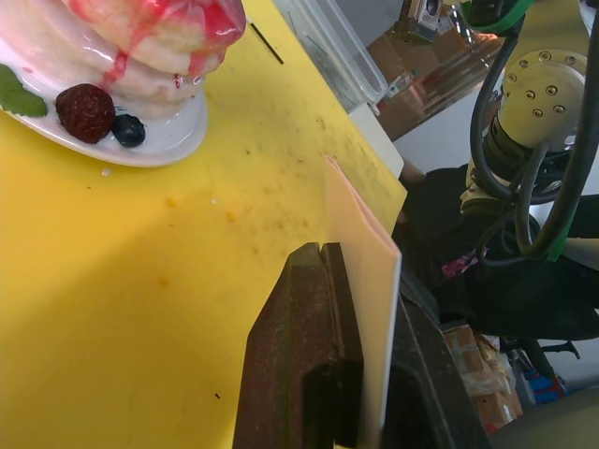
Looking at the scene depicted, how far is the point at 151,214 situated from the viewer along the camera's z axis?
0.515 ft

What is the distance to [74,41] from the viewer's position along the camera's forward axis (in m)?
0.126

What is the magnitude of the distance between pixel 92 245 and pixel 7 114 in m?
0.055

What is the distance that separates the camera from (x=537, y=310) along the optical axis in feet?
2.964

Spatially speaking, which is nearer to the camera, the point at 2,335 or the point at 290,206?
the point at 2,335

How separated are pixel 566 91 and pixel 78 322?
25.1cm

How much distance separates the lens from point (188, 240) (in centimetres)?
16.6

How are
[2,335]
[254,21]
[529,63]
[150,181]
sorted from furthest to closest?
[254,21] > [529,63] > [150,181] > [2,335]

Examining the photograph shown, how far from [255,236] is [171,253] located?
0.058 m

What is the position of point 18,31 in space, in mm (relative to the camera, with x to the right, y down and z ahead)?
(-97, -66, 125)

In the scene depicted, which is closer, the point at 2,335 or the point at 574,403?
the point at 2,335

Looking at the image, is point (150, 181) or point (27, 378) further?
point (150, 181)

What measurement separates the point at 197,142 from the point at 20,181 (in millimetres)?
82

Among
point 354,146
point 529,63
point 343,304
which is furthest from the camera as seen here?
point 354,146

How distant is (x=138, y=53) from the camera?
0.133 m

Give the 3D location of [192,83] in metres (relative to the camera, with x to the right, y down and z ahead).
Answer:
(-0.049, -0.063, 0.165)

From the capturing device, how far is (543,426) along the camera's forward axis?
21.4cm

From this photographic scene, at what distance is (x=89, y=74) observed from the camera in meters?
0.135

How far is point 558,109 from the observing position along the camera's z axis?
0.680 ft

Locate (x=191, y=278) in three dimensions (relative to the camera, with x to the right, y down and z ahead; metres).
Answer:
(-0.047, 0.023, 0.157)

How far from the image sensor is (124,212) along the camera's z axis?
0.148 m

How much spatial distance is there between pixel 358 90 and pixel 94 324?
0.418 metres

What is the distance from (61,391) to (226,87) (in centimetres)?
21.1
